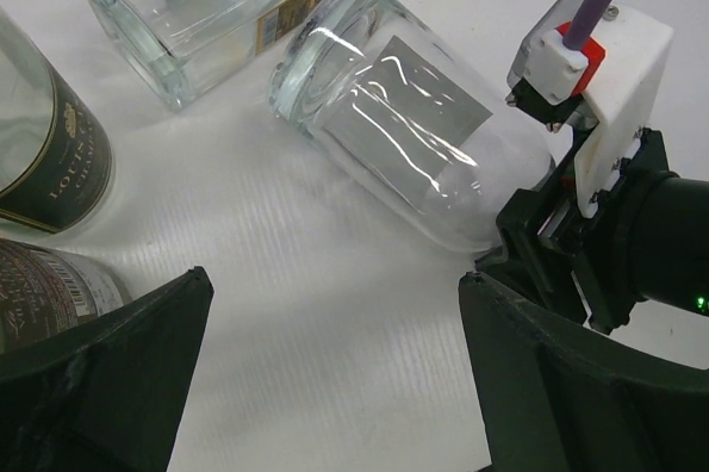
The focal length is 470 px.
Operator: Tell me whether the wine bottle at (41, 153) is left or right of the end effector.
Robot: left
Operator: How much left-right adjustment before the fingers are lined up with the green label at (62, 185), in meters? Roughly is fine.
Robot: 0.12 meters left, roughly.
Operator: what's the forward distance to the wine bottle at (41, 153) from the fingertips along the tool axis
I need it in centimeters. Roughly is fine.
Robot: Looks like 5 centimeters.
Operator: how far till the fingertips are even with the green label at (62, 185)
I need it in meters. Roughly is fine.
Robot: Approx. 0.06 meters.
